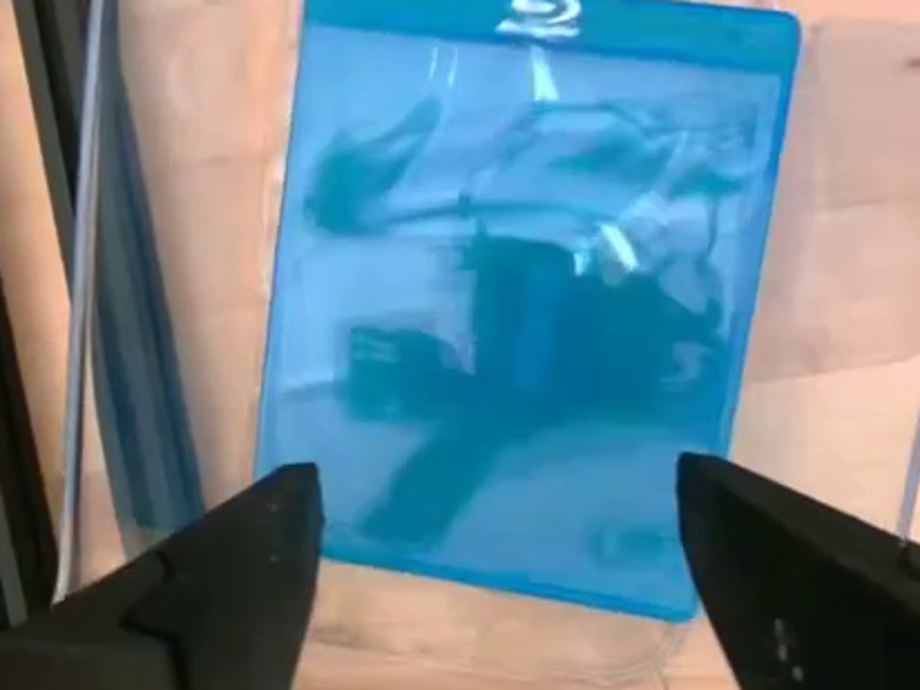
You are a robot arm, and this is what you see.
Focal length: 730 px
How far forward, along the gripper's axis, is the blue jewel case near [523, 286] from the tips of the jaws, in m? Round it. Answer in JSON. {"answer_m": 0.10}
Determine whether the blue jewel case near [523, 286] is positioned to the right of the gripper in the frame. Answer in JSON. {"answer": true}
